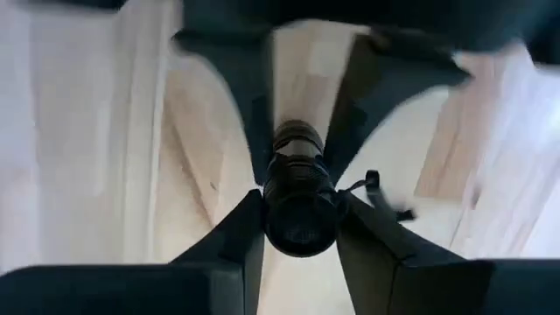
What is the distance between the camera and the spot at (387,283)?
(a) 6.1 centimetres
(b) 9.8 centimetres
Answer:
a
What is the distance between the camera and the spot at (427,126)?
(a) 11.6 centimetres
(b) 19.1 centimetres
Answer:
b
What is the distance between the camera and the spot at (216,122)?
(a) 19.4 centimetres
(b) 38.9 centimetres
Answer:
a
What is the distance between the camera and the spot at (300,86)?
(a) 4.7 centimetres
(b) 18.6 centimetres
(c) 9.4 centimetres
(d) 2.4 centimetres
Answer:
b
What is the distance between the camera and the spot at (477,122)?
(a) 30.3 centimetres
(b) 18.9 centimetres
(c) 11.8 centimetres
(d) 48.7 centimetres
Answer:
b
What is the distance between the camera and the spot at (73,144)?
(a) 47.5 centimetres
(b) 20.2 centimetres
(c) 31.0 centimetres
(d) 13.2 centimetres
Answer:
b
